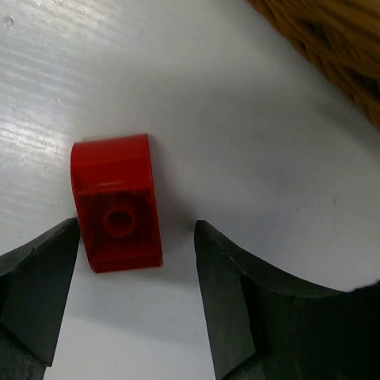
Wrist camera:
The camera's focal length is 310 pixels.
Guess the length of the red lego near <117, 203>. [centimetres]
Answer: approx. 5.8 cm
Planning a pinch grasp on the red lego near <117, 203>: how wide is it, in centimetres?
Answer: approx. 3.2 cm
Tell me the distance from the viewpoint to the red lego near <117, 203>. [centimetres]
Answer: approx. 12.4 cm
